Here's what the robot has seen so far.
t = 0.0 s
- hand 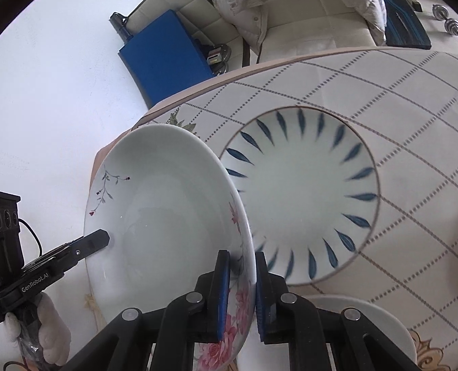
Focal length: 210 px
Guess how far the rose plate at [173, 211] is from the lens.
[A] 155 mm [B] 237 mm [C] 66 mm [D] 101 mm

[A]

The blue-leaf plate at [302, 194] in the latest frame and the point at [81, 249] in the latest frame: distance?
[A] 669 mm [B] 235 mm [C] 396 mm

[B]

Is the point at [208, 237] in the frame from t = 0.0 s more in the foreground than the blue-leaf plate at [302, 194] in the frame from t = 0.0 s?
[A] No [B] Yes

[B]

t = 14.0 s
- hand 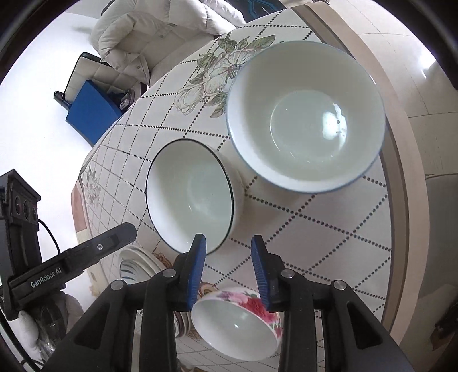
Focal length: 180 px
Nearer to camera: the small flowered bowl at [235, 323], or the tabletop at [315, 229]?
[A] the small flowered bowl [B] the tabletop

[B]

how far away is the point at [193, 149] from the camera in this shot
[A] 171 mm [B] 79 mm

[A]

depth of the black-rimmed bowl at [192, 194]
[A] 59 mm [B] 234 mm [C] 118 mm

[B]

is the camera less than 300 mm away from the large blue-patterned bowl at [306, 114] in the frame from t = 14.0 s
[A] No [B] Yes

[B]

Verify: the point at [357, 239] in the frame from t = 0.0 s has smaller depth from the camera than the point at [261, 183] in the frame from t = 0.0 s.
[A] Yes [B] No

[A]

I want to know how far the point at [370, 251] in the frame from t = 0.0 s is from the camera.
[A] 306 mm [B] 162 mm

[B]

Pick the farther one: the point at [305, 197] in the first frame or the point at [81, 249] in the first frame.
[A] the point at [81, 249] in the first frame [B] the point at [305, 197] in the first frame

[B]

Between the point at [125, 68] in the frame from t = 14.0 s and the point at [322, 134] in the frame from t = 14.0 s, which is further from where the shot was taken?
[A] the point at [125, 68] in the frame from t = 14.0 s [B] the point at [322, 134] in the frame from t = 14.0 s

[A]

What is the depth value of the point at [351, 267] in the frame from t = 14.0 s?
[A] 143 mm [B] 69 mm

[A]

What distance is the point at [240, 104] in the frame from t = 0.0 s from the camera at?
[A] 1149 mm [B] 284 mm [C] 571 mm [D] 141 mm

[B]

